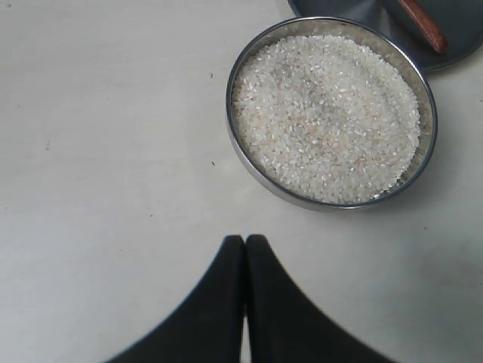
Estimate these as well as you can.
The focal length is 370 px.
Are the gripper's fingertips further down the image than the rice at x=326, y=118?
yes
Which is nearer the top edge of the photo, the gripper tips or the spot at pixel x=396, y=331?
the gripper tips
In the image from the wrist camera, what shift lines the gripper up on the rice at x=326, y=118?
5.5 cm right; 1.4 cm up
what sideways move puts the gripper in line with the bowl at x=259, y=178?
1.0 cm right
